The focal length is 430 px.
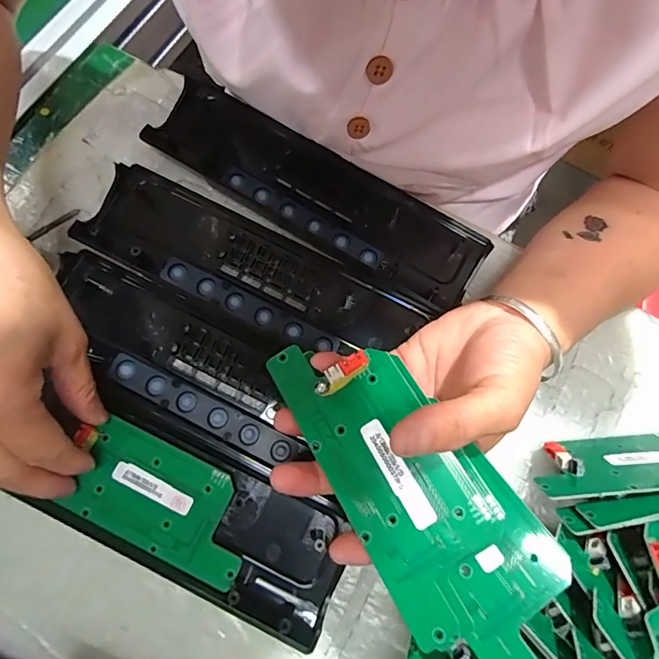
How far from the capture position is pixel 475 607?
7.35 inches

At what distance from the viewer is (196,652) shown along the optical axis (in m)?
0.259

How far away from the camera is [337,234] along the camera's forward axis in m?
0.301

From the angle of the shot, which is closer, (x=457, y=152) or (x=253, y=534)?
(x=457, y=152)

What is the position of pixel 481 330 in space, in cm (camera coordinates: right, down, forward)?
(7.9, 0.0, 22.4)

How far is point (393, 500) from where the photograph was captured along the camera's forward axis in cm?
19.8

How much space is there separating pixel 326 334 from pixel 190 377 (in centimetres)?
9.1

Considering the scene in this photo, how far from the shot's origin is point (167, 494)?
0.261 metres

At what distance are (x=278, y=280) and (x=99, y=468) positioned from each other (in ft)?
0.505

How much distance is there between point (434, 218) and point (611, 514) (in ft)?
0.672

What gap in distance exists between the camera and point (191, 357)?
284 millimetres

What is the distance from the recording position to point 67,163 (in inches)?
12.25

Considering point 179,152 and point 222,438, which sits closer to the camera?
point 222,438

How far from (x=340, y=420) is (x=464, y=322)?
0.087 m

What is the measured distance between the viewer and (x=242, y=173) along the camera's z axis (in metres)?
0.307

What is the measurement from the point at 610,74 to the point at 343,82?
0.106 m

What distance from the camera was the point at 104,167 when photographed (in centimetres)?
31.3

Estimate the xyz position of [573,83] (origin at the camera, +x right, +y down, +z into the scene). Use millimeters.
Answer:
(99, -100, 166)

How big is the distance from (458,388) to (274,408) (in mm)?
123

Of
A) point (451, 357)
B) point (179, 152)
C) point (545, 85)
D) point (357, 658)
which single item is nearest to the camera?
point (545, 85)

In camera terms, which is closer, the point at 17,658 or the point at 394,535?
the point at 394,535

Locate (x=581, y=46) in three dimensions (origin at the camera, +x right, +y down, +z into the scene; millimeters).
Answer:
(97, -109, 155)

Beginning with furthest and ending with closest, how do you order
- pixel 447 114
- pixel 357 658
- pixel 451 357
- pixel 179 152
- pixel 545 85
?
pixel 179 152 → pixel 357 658 → pixel 451 357 → pixel 447 114 → pixel 545 85
